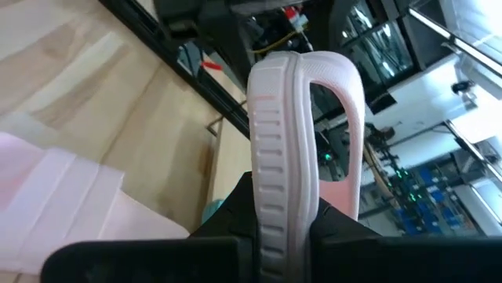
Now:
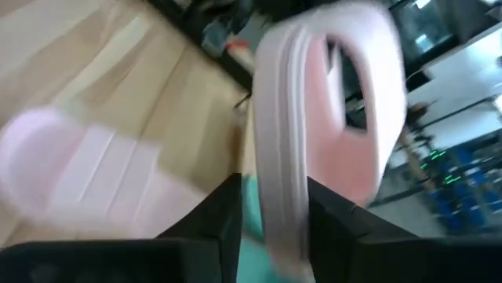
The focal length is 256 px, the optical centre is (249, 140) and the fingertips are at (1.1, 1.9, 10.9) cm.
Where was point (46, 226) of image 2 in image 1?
out of view
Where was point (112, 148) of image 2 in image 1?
[71, 172]
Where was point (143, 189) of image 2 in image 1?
[104, 216]
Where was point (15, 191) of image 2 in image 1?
out of view
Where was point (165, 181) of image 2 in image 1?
[130, 206]
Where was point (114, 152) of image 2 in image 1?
[73, 178]
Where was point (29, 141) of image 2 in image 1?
out of view
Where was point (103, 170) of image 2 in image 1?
[59, 198]
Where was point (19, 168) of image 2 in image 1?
out of view
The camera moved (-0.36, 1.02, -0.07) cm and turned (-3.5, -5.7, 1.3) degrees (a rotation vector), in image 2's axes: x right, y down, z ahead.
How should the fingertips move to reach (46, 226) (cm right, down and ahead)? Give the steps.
In image 1: out of view, so can't triangulate
Estimated depth ≈ 22.3 cm
Right of the camera ≈ -17.9 cm
Down from the camera ≈ 7.6 cm
From the fingertips = (right, down, depth) - fingertips = (-17.9, 7.6, 22.3) - (1.1, 1.9, 10.9) = (-19.0, 5.7, 11.4) cm
Between the fingers? no
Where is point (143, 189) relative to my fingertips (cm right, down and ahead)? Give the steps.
In image 1: (104, 216)
Lens distortion: small, but the shift is too small to rely on once the turn is undone
Estimated depth ≈ 24.5 cm
Right of the camera = (x - centre x) * depth / focal length = (143 - 249) * 24.5 / 256 = -10.1 cm
Down from the camera = (y - centre y) * depth / focal length = (189 - 140) * 24.5 / 256 = 4.7 cm
From the fingertips = (right, down, depth) - fingertips = (-10.1, 4.7, 24.5) - (1.1, 1.9, 10.9) = (-11.2, 2.8, 13.6) cm
Between the fingers? no
